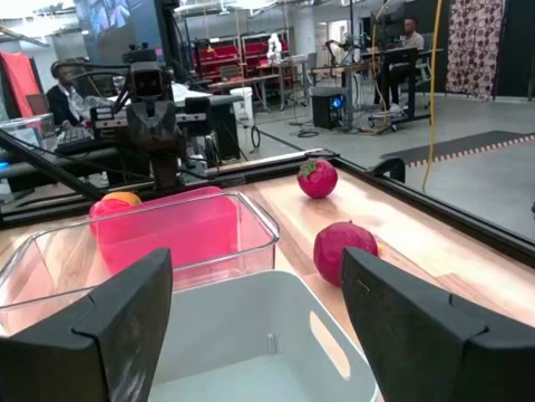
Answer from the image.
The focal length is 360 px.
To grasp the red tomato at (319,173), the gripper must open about 7 cm.
